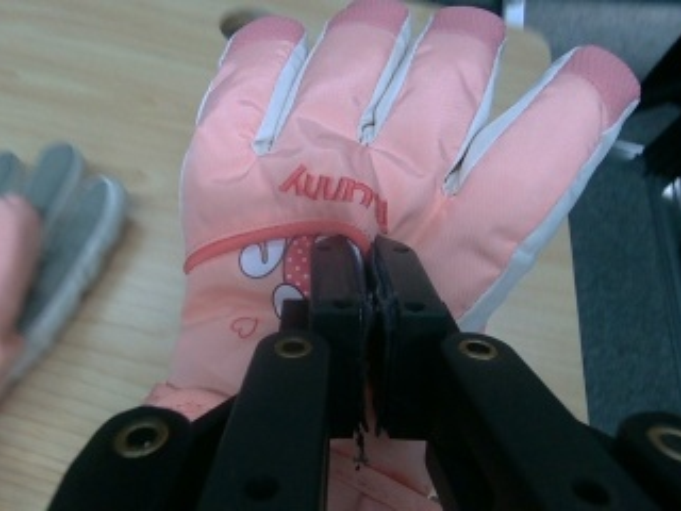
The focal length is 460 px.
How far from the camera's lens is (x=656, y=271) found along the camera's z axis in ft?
3.621

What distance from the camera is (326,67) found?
161mm

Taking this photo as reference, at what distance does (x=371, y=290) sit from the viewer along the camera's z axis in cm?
10.1

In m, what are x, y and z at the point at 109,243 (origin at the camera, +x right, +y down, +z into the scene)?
(-0.122, -0.006, 0.236)

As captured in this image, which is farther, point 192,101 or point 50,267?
point 192,101

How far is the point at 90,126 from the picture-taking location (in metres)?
0.294

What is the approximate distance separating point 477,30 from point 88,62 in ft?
0.931

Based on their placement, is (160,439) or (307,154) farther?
(307,154)

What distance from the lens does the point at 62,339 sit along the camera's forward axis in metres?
0.225

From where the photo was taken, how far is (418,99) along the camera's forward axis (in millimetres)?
150

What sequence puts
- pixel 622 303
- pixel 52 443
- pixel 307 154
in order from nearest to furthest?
pixel 307 154 → pixel 52 443 → pixel 622 303

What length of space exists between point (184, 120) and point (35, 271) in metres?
0.145

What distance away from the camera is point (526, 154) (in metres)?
0.132

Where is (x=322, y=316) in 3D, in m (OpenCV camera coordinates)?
(-0.003, 0.010, 0.080)

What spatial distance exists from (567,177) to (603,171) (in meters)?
1.283

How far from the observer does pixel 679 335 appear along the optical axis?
1.028 metres

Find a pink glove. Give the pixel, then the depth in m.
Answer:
(373, 160), 0.140 m

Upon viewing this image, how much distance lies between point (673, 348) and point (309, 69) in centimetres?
113.4
